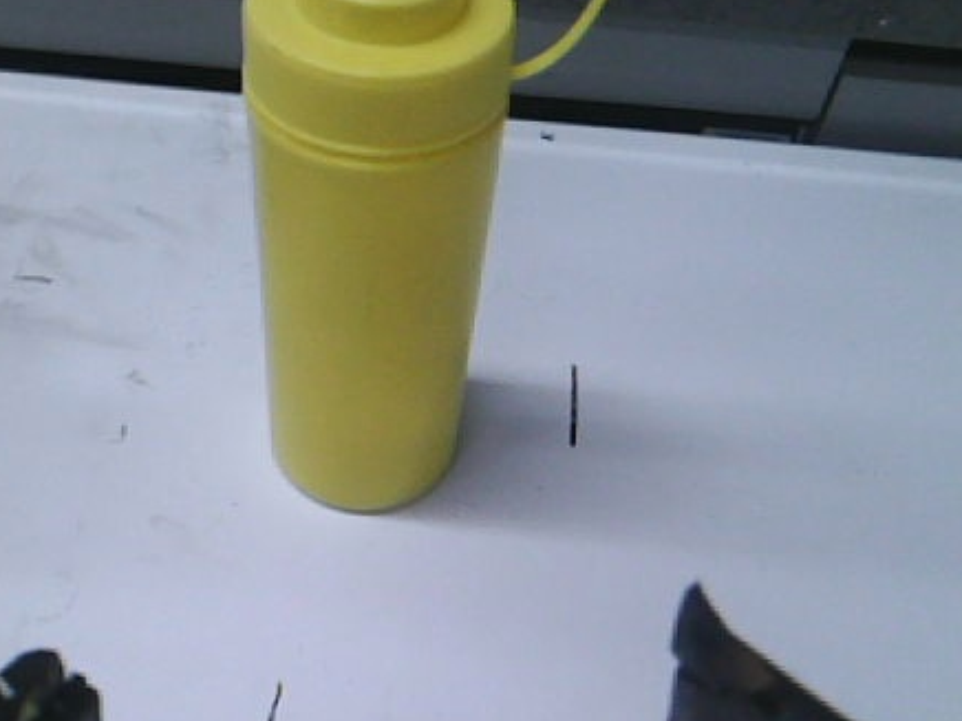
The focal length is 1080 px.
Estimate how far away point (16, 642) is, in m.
0.321
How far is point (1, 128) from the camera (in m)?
0.470
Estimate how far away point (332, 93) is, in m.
0.228
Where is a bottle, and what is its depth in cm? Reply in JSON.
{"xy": [378, 29], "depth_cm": 22.6}
